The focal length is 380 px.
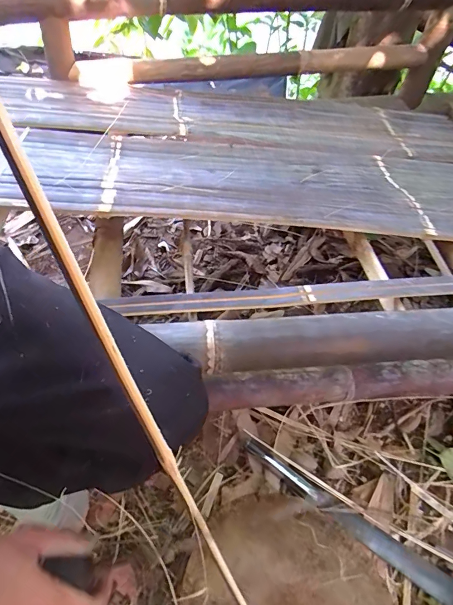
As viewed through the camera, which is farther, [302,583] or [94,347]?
[302,583]

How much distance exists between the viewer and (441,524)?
0.717 metres

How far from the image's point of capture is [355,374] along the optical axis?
67.3 centimetres

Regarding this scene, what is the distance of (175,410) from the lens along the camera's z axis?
1.044 feet

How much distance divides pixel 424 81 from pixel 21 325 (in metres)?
1.065

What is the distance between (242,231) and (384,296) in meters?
0.619

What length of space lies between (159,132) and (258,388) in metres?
0.484

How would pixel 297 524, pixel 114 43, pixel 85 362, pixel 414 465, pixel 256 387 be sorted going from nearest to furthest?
pixel 85 362 < pixel 297 524 < pixel 256 387 < pixel 414 465 < pixel 114 43

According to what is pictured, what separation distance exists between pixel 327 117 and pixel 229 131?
10.57 inches

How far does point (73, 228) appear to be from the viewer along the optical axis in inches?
42.81

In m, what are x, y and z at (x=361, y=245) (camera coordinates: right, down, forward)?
(0.214, -0.097, 0.638)

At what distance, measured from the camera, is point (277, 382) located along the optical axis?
25.52 inches

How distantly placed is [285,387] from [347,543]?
21.2cm

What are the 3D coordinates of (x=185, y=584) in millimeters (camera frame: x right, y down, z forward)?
(-54, 337, 493)

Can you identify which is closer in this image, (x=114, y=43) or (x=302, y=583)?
(x=302, y=583)

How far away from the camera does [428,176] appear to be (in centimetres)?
75.7

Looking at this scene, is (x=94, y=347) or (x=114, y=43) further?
(x=114, y=43)

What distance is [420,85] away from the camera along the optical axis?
95.8 centimetres

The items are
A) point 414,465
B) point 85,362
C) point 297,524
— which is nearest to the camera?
point 85,362

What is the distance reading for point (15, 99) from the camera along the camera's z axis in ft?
2.126

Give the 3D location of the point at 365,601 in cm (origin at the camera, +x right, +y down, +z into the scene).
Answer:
(15.0, 32.8, 47.9)

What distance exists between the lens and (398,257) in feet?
3.565

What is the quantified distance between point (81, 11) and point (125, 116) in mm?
215
